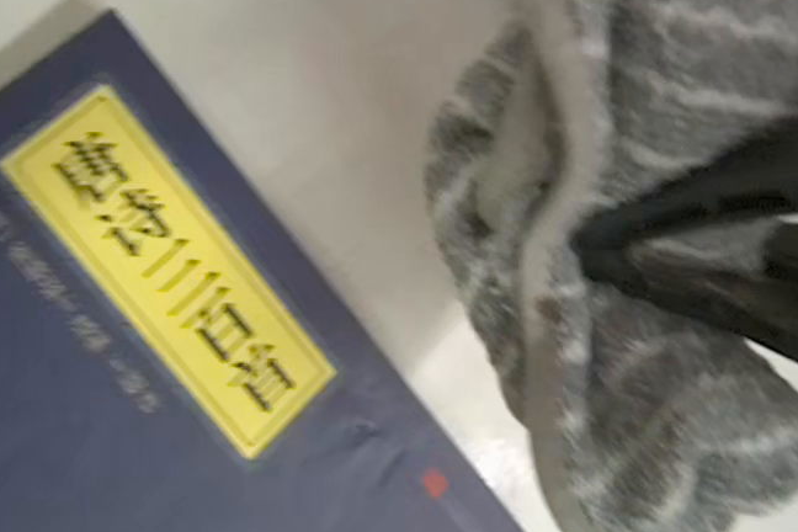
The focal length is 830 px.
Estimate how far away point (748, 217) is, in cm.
15.6
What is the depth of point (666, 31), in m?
0.15
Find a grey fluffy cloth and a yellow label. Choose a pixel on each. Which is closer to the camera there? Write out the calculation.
Grey fluffy cloth: pixel (661, 44), depth: about 15.6 cm
Yellow label: pixel (95, 173), depth: about 21.1 cm
Comparison: 15.6 < 21.1
Answer: grey fluffy cloth
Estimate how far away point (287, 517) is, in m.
0.22
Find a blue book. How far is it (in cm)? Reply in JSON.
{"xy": [38, 434], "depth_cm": 20.0}
